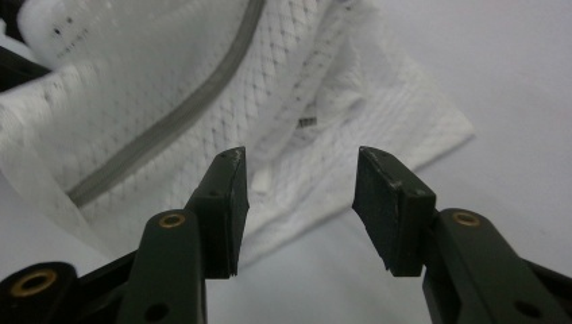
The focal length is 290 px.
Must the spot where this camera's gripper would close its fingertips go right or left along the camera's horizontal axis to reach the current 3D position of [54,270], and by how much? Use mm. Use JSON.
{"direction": "left", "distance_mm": 57}

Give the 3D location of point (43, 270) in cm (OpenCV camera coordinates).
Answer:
(-5.0, 2.3, 6.1)

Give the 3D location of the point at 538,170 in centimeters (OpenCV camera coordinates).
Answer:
(12.2, 0.4, 14.0)

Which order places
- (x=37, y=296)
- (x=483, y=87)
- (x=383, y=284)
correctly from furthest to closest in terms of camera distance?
(x=483, y=87)
(x=383, y=284)
(x=37, y=296)

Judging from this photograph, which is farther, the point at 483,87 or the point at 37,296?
the point at 483,87

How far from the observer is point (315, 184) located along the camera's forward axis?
157 mm

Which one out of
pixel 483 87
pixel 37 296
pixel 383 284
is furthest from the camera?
pixel 483 87

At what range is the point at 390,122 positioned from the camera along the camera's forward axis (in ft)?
0.54

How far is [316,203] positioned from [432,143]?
0.07 metres

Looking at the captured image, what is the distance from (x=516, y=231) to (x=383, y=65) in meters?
0.11

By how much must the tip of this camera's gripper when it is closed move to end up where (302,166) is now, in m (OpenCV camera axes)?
(0.001, -0.006, 0.049)

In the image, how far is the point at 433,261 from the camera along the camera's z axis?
7.2 centimetres

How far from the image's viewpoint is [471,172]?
146 mm

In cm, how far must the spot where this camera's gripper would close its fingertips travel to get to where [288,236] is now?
5.0

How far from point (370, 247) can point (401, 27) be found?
149 millimetres

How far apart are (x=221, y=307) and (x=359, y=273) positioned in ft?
0.23

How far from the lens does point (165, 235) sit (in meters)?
0.07

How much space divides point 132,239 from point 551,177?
222mm

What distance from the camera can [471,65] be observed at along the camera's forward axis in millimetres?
173

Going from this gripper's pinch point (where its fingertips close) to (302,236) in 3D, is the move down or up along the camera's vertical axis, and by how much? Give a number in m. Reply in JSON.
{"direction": "down", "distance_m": 0.030}

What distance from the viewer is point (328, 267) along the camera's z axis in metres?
0.14

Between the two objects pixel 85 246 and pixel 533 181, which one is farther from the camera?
pixel 85 246

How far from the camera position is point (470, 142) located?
0.501ft

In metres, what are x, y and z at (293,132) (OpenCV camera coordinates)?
(0.005, -0.017, 0.171)

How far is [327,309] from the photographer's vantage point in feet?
0.44

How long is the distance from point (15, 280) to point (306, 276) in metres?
0.11

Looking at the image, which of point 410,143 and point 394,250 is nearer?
point 394,250
